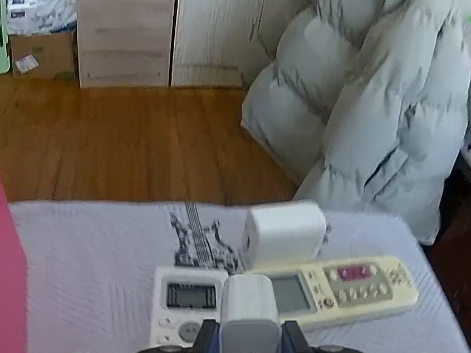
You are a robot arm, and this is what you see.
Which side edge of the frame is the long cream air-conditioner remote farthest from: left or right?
left
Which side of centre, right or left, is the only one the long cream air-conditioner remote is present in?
right
